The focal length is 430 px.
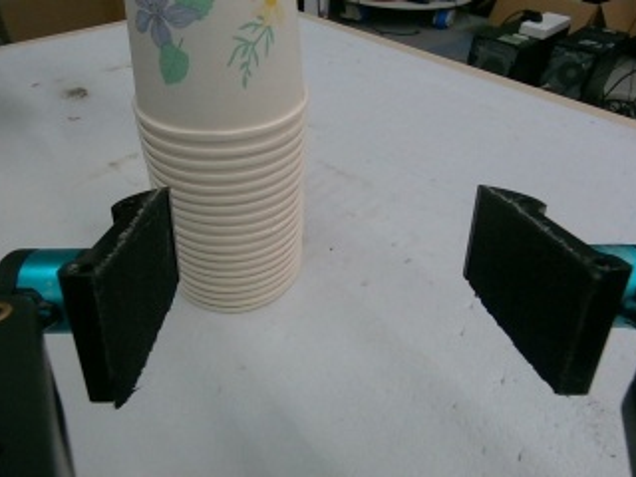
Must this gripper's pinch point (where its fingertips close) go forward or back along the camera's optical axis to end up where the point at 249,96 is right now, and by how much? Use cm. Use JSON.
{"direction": "forward", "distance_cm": 3.7}

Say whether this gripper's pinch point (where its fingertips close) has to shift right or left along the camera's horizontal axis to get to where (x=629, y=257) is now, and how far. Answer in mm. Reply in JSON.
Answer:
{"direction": "right", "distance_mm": 58}

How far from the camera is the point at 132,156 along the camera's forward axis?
32.0 cm

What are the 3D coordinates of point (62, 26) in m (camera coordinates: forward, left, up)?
(1.639, 1.017, 0.843)

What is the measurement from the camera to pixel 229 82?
14.4cm

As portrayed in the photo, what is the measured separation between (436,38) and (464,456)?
108.58 inches

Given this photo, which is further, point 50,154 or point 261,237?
point 50,154

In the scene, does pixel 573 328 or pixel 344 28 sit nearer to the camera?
pixel 573 328

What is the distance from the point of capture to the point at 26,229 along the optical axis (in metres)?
0.25

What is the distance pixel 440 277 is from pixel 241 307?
0.361ft

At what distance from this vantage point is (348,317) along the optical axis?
21.9 centimetres

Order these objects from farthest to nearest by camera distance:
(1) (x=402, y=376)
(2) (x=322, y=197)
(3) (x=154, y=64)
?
(2) (x=322, y=197)
(1) (x=402, y=376)
(3) (x=154, y=64)

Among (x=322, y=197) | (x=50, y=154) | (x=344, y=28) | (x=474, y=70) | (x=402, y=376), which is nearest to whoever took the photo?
(x=402, y=376)

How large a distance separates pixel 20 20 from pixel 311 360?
1.96m

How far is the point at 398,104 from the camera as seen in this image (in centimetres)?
40.5

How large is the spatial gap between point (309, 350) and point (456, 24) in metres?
3.03

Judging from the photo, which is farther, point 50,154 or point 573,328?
point 50,154

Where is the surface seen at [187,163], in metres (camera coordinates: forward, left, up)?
(0.159, 0.049, 0.028)

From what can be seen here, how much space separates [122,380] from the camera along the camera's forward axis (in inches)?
2.92

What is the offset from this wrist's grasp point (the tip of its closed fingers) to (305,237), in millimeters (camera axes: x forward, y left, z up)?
(150, 9, 7)

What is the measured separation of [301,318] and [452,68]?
376mm

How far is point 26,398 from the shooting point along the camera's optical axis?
1.95 inches

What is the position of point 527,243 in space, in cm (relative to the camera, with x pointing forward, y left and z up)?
(9.0, -4.2, -0.1)

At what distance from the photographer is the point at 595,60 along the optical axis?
4.788ft

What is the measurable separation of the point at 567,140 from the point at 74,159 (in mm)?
392

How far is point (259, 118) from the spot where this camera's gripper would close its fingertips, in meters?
0.07

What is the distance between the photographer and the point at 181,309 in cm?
21.6
